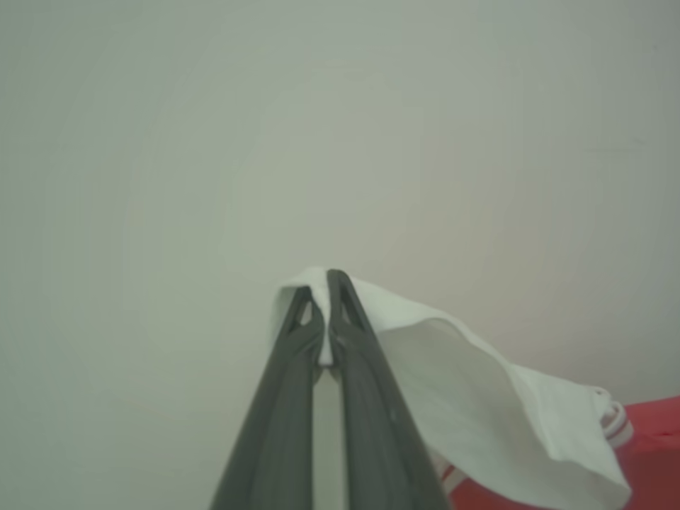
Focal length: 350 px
> Give a pixel on a backdrop, and its distance along the optical axis in cm. If something is missing from the image, reply null.
[69, 178], 24.7 cm
> How far from the camera would you say the spot at [128, 293] is?
The depth is 24.3 cm.
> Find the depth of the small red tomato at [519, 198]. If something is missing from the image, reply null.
null
